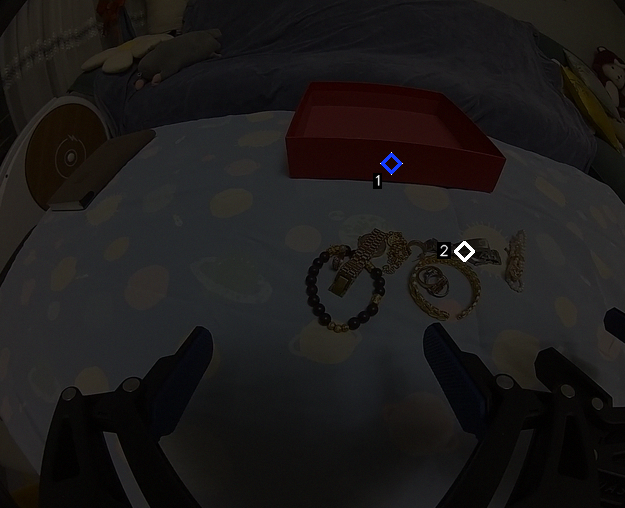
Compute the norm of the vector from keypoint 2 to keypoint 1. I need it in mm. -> 114 mm
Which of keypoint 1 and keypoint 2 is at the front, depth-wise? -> keypoint 2
